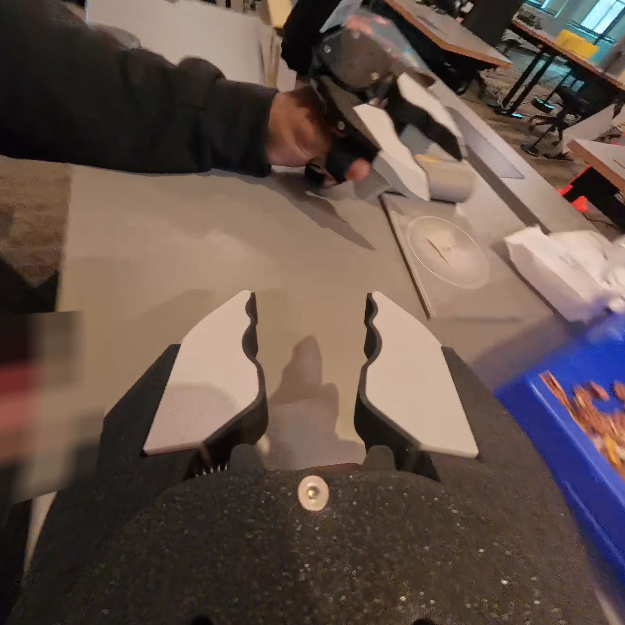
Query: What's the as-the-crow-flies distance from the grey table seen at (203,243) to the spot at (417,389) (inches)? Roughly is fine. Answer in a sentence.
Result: A straight line from the grey table seen at (203,243) to the spot at (417,389) would be 8 inches long.
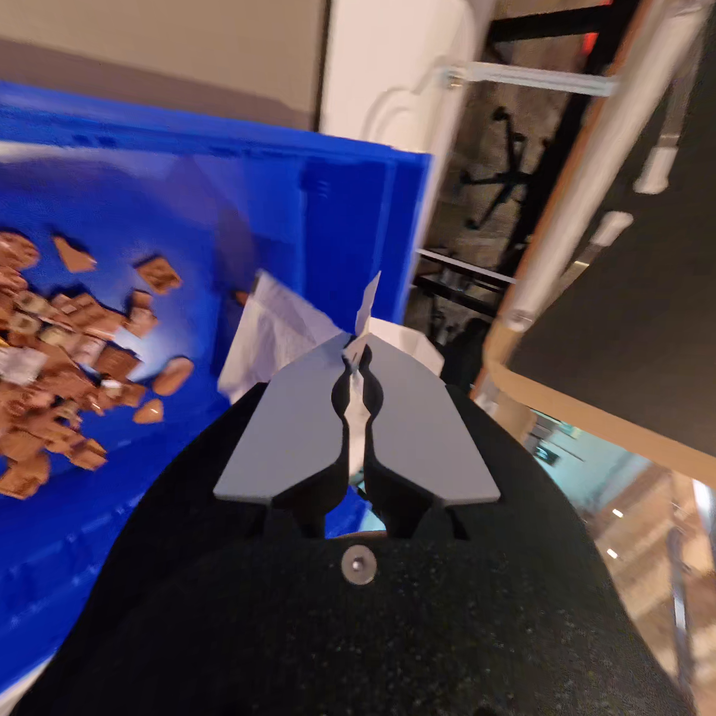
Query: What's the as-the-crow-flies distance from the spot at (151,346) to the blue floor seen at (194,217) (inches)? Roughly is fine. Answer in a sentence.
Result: A straight line from the spot at (151,346) to the blue floor seen at (194,217) would be 4 inches long.
